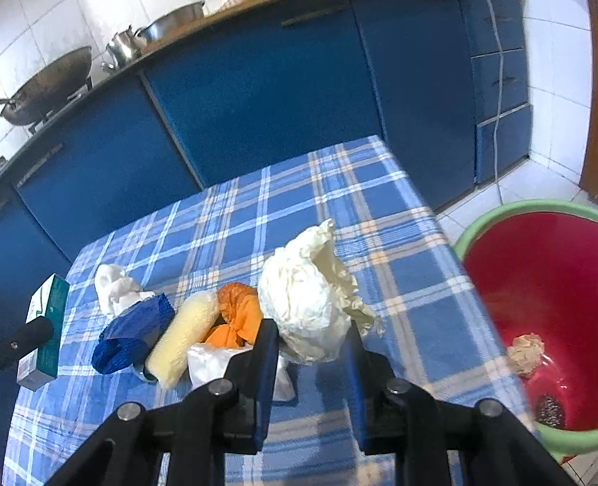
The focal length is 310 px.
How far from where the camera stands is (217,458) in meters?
0.06

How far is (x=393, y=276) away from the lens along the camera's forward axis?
0.712ft

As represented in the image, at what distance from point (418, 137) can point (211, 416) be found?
87.5cm

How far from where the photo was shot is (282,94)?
0.59m

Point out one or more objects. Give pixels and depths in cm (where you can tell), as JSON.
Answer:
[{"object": "white tissue", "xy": [114, 287], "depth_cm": 26.4}, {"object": "crumpled cream paper wad", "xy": [312, 299], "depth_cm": 10.5}, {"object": "orange wrapper", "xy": [237, 320], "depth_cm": 21.5}, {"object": "blue wrapper", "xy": [131, 332], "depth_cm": 20.3}, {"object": "paper ball", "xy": [526, 355], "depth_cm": 31.4}, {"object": "clear plastic scrap", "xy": [211, 362]}]

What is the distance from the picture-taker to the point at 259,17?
0.48 meters

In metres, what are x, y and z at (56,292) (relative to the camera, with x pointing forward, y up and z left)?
(0.186, -0.038, 0.195)

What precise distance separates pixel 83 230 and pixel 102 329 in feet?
1.31

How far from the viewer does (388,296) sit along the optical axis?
0.21 m

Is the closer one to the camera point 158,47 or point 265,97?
point 158,47

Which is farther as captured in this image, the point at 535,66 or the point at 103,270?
the point at 535,66

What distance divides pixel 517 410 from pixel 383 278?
13.4cm

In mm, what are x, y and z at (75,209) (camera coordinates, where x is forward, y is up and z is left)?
(538, 77, 490)

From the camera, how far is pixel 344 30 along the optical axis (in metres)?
0.55

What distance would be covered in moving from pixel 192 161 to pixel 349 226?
1.481ft

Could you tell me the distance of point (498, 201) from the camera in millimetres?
946

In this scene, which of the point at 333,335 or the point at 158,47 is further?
the point at 158,47

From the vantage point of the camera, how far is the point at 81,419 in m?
0.20
